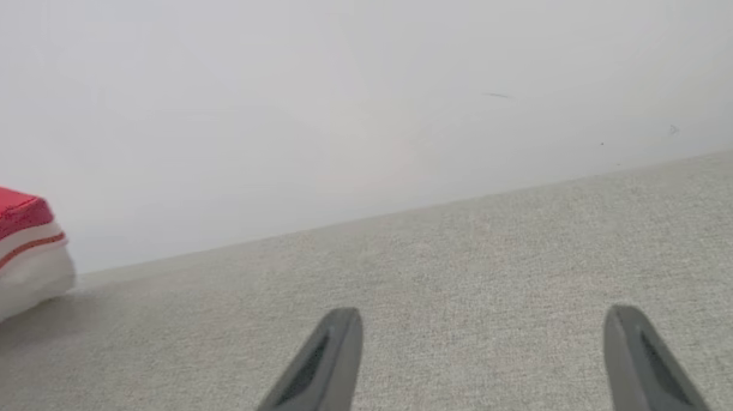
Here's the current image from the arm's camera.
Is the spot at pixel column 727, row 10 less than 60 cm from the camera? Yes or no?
Yes.

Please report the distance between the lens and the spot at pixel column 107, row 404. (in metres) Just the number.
0.296

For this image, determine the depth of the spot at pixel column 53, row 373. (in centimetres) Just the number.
33.8

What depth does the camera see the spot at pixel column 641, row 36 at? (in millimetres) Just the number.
437

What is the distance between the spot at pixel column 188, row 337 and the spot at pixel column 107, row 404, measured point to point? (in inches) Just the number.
1.8

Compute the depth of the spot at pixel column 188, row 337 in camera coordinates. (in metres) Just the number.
0.321

